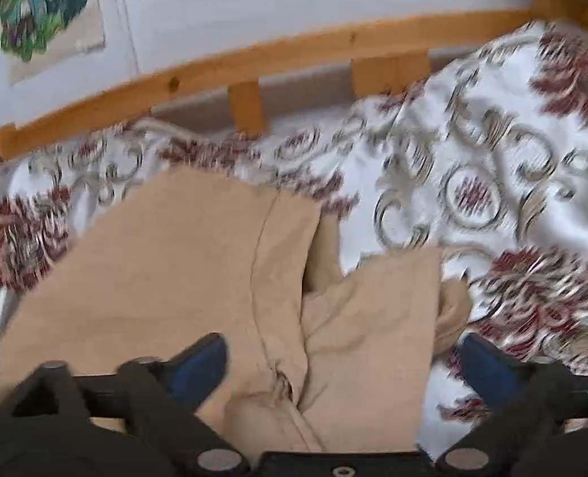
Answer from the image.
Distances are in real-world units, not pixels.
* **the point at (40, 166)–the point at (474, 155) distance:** 59.9 centimeters.
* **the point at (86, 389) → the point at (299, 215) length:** 27.5 centimeters.
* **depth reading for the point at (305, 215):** 34.2 centimeters.
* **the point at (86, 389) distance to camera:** 7.6 centimeters.
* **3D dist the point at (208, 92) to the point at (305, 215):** 40.4 centimeters.
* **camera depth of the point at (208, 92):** 64.7 centimeters.
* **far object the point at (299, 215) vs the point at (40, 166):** The point at (40, 166).
